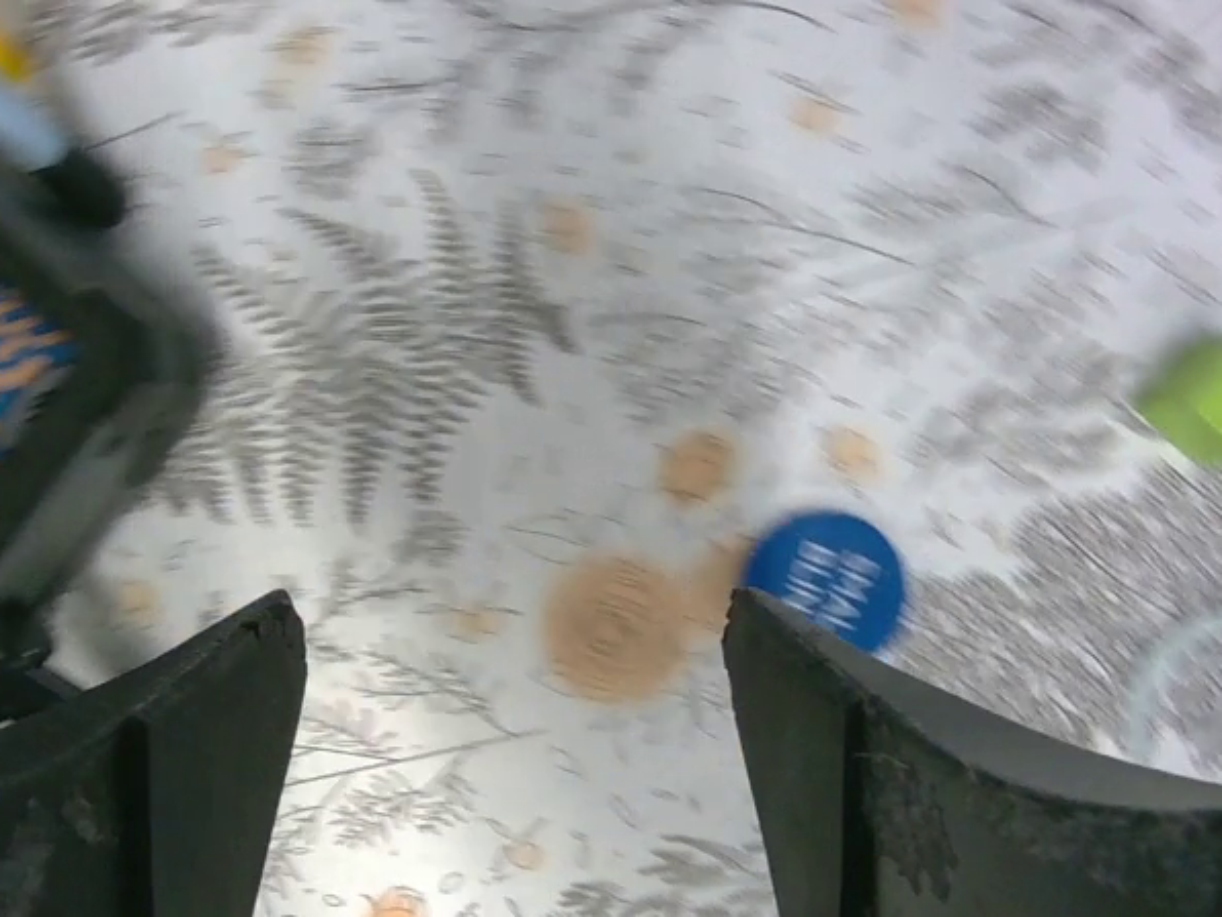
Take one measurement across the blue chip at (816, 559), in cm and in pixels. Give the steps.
Actual span ≈ 4.7 cm
Edges: (764, 531), (903, 607)
Span in pixels = √((903 - 764)² + (607 - 531)²) = 158 px
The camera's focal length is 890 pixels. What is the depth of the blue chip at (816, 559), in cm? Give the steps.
Distance = focal length × actual span / span in pixels = 890 × 4.7 / 158 = 26.5 cm
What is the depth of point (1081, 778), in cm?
7.0
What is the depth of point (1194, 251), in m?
0.25
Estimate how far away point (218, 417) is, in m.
0.28
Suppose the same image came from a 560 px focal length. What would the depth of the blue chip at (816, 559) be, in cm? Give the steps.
Distance = focal length × actual span / span in pixels = 560 × 4.7 / 158 = 16.7 cm
